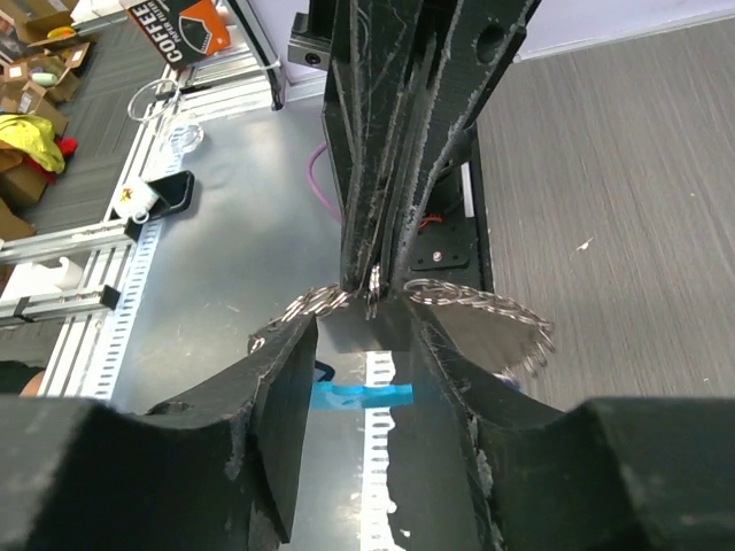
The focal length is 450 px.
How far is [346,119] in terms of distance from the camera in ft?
0.517

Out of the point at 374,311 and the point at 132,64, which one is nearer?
the point at 374,311

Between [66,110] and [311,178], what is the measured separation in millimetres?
2703

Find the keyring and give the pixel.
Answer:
[482,301]

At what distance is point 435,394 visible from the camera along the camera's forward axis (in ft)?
0.297

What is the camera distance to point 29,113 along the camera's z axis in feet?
7.701

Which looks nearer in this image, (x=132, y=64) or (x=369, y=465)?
(x=369, y=465)

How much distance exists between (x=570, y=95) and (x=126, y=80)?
2.700 meters

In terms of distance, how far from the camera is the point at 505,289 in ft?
1.593

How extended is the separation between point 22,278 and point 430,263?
66.1cm

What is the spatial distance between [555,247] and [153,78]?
2.642m

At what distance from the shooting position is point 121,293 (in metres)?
0.641

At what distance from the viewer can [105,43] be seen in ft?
9.404

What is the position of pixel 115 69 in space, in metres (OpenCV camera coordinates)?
(-1.513, -1.227, 2.652)

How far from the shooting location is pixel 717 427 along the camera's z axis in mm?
33

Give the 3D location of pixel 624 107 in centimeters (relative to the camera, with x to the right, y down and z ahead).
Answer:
(31.8, -20.9, 55.5)

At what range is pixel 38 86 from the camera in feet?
8.219

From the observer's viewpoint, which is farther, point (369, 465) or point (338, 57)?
point (369, 465)
